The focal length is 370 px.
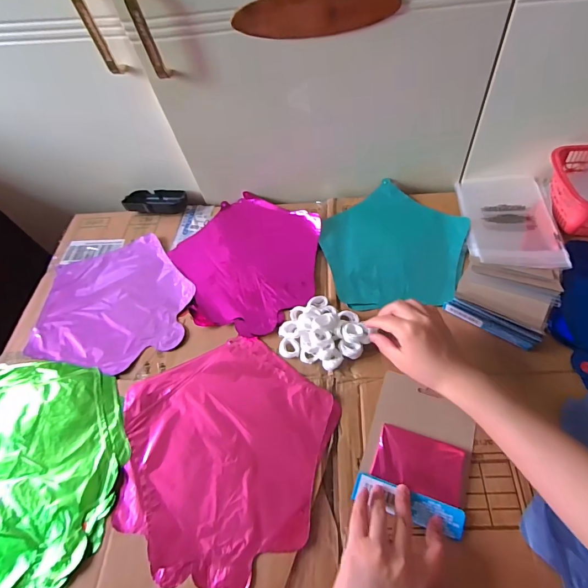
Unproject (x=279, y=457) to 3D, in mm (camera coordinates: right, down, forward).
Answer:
(-15, 190, 435)

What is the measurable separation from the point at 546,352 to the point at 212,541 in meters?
0.456

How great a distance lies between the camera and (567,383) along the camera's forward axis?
438mm

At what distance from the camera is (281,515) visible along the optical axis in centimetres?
40.5

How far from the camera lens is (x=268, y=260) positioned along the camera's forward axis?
23.58 inches

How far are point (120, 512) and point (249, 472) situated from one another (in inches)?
5.78

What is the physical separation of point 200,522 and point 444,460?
275 mm

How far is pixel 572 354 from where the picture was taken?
448mm

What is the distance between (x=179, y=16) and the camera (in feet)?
1.456

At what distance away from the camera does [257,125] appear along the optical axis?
25.20 inches

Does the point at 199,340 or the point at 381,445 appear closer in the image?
the point at 381,445

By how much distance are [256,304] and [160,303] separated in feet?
0.485

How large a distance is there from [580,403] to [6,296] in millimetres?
1307

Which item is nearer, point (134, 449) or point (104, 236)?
point (134, 449)

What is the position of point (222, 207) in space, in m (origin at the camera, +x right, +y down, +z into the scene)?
(-0.128, -0.159, 0.689)

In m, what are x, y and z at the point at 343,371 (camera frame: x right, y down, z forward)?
(0.065, 0.101, 0.482)

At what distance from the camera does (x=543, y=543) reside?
1.183 feet

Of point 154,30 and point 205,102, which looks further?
point 205,102

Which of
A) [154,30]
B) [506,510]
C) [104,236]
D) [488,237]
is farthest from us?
[104,236]

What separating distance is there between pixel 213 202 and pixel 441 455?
55.1cm

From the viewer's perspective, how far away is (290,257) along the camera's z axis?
0.594 meters

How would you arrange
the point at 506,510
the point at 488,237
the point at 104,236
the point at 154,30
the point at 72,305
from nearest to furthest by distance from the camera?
the point at 506,510, the point at 154,30, the point at 488,237, the point at 72,305, the point at 104,236

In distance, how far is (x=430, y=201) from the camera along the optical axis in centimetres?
65.5
